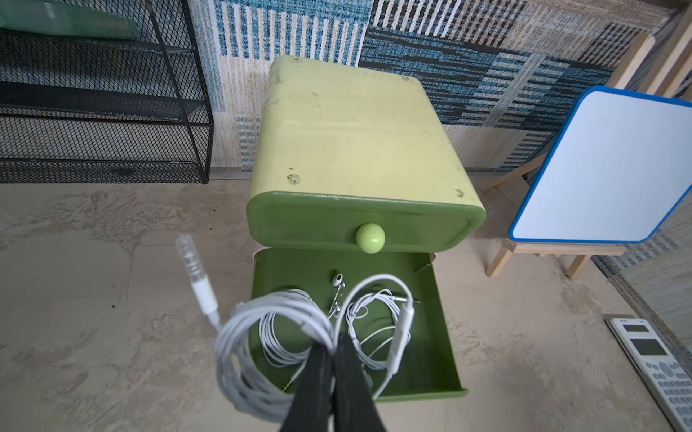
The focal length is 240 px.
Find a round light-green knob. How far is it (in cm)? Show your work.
Position in the image: (371, 233)
Endpoints: (370, 223), (370, 253)
Apparent size = 253 − 223 = 30 px
Actual size ≈ 2.3 cm
Distance from the camera = focal length × actual size ÷ apparent size = 240 × 2.3 ÷ 30 = 18.4 cm
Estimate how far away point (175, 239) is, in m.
0.367
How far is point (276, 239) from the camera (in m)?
0.196
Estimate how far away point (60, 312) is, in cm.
28.8
